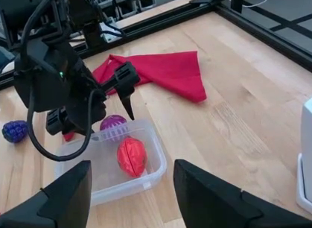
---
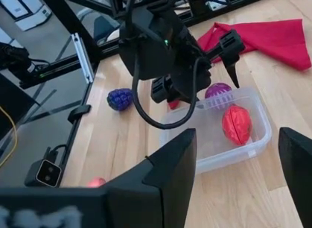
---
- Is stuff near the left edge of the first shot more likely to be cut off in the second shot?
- No.
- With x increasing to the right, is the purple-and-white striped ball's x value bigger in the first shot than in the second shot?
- No.
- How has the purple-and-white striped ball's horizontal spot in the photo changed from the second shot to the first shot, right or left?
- Left.
